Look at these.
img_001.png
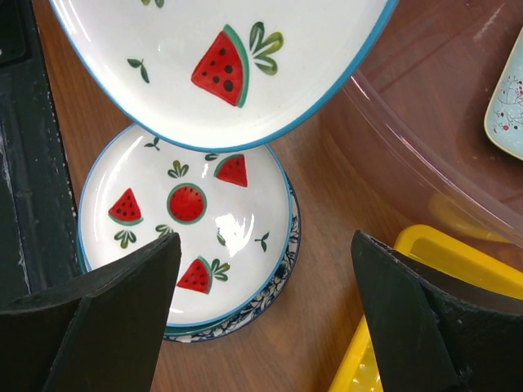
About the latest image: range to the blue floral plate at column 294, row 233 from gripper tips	6.6 in
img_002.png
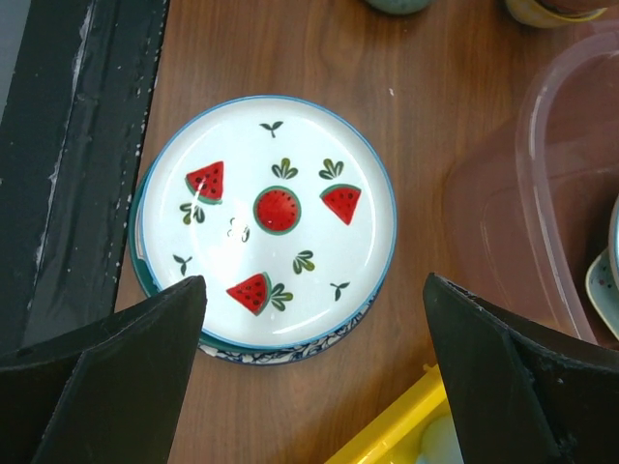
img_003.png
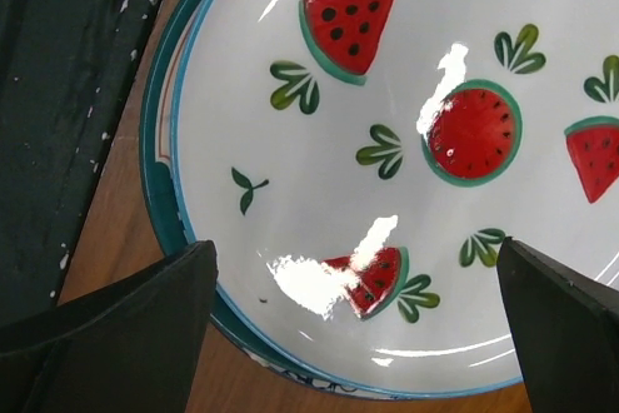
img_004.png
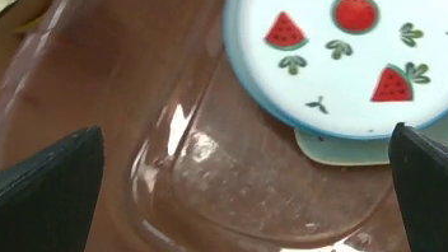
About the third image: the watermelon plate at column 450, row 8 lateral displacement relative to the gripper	1.3 in to the right
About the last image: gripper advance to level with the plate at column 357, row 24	8.8 in
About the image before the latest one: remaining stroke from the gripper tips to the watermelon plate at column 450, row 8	3.1 in
